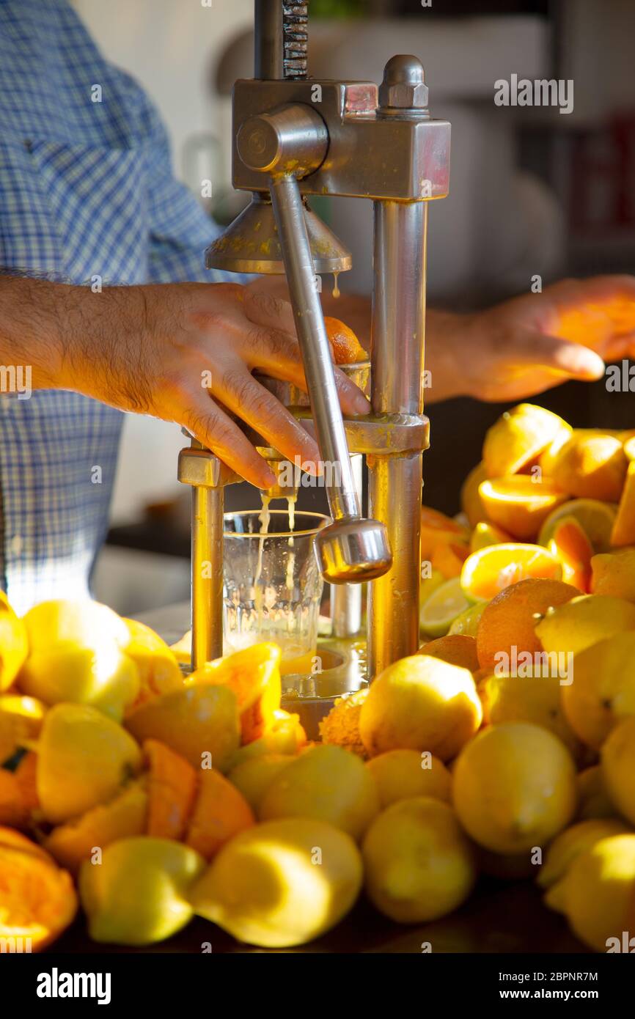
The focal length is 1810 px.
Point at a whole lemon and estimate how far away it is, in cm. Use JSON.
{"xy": [280, 883], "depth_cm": 89.3}
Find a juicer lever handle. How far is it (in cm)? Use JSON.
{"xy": [347, 529], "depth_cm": 99.0}
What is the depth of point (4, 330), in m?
1.309
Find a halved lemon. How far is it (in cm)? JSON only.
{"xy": [506, 569], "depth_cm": 131.1}
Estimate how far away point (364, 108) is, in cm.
109.4
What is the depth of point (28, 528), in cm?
193.7
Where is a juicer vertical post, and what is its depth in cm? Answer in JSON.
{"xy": [397, 397], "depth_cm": 112.3}
